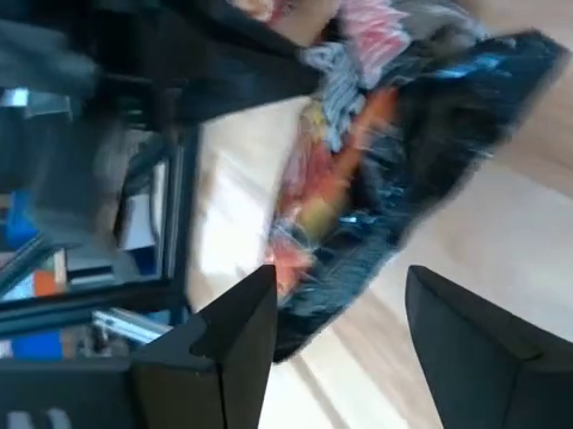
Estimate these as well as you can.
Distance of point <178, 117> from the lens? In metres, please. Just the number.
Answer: 0.180
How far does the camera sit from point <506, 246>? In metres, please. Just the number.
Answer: 0.135
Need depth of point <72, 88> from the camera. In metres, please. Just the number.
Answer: 0.143
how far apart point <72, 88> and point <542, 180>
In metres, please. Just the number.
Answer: 0.167
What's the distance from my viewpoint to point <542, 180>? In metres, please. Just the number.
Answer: 0.124
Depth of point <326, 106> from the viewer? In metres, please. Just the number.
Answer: 0.141
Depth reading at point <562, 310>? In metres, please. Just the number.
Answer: 0.120
